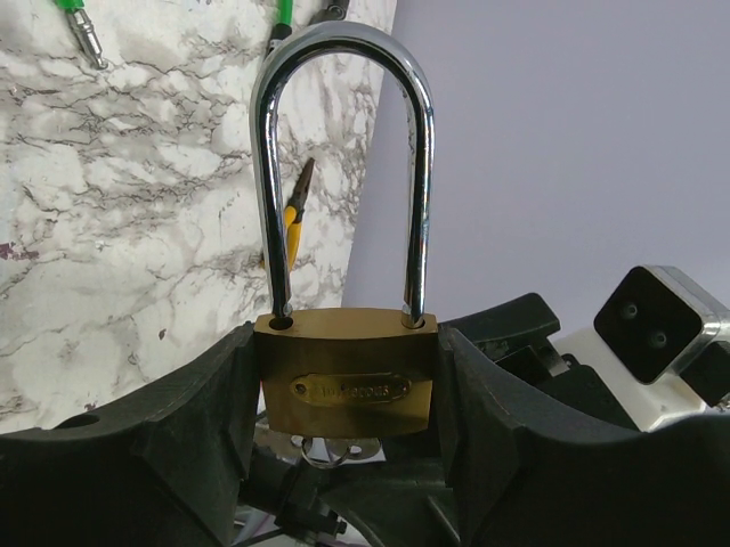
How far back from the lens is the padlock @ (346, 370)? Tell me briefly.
0.135 m.

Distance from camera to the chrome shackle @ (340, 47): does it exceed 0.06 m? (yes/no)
yes

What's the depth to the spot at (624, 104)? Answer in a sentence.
That's 0.694 m.

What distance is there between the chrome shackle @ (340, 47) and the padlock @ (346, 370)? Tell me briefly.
Just about 0.087 m.

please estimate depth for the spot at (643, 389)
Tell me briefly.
Maybe 0.194 m.

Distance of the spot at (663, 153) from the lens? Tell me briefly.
0.680 m, roughly.

